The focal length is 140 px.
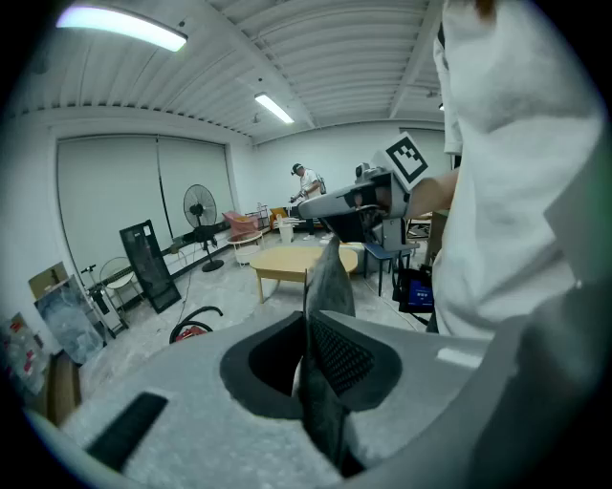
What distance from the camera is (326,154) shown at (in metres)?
3.567

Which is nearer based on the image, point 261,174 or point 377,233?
point 377,233

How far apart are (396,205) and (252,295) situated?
5.678 feet

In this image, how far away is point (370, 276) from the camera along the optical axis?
1.649 meters

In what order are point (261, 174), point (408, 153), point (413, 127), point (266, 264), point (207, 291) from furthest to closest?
point (261, 174)
point (413, 127)
point (207, 291)
point (266, 264)
point (408, 153)

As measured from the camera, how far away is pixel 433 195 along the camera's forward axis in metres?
0.167

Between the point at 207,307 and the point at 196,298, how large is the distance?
0.352 meters

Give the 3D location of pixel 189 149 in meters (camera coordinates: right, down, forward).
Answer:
(-2.555, -1.992, 2.318)

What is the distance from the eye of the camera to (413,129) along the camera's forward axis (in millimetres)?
2749

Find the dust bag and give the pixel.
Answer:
(327, 286)

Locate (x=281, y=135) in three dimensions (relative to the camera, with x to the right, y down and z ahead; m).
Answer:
(-0.733, -3.077, 3.628)

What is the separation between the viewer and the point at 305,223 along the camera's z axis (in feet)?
12.105

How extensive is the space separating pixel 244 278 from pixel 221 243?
5.559ft

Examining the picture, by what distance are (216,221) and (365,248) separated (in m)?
3.396

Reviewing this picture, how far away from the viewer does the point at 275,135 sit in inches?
144.45

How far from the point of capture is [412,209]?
0.174 m

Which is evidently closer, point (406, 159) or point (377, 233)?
point (406, 159)

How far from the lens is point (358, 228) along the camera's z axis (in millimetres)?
234
